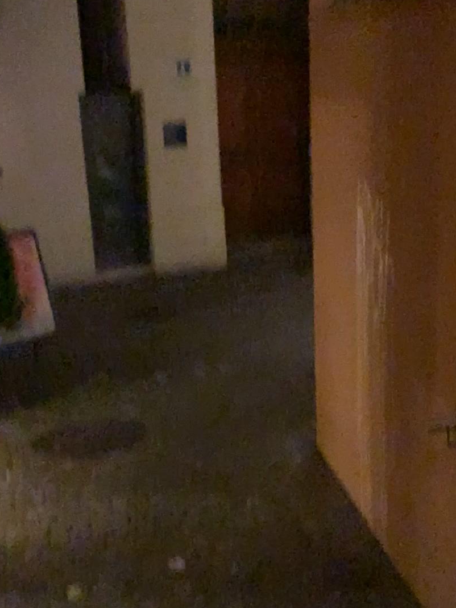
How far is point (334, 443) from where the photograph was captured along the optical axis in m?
4.73

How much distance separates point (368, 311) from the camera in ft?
12.8

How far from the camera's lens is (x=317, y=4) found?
4.37m

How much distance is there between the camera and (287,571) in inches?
161

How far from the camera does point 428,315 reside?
3.28 meters

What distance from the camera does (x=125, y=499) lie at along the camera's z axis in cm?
489

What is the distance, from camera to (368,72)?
12.3 feet

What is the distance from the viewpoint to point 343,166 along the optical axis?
4.18 meters

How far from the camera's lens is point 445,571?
10.8ft
